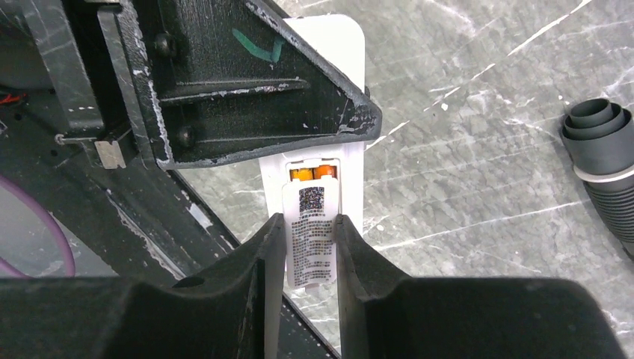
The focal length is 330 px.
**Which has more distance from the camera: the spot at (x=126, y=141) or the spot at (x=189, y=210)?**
The spot at (x=189, y=210).

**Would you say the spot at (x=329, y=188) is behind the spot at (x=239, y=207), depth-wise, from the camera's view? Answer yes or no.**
No.

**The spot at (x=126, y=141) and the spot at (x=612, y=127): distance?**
37.2 cm.

